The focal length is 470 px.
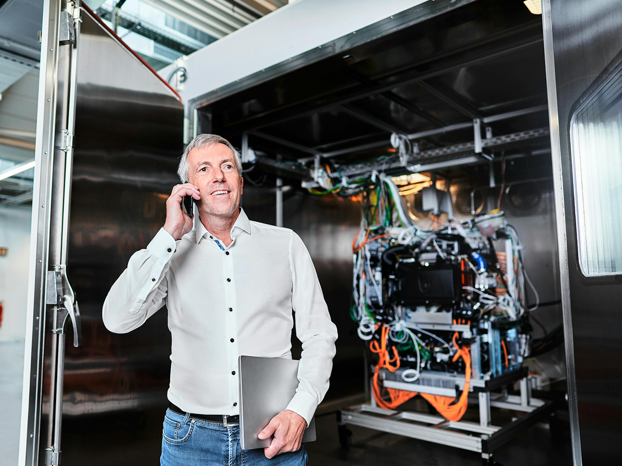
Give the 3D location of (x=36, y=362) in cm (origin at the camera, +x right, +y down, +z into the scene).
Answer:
(-91, 43, 155)

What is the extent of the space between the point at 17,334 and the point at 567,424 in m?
4.33

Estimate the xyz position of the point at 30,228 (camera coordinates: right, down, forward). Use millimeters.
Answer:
(-1413, -23, 2363)

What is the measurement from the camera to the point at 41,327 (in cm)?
156

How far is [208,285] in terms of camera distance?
1.32m

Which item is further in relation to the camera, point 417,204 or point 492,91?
point 417,204

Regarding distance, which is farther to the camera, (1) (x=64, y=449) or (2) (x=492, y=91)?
(2) (x=492, y=91)

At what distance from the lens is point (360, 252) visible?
425cm

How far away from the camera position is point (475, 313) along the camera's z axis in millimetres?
3809

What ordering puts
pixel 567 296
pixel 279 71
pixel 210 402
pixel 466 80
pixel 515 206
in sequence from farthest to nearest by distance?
pixel 515 206, pixel 466 80, pixel 279 71, pixel 567 296, pixel 210 402

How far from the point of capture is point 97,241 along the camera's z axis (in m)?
1.84

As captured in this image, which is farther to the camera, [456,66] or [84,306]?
[456,66]

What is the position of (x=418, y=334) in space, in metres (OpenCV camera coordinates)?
(0.93, 0.88, 4.05)

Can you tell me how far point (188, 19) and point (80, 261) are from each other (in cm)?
210

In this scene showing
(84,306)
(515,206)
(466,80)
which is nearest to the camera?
(84,306)

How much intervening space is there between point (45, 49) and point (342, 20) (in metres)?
1.25

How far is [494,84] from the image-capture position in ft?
10.8

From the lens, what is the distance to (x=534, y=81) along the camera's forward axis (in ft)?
10.6

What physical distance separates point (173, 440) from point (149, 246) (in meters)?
0.53

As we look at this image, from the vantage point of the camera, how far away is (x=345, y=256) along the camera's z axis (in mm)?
5410

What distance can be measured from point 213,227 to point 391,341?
10.2 feet

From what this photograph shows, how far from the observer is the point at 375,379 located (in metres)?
4.18

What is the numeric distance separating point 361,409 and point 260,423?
336 cm
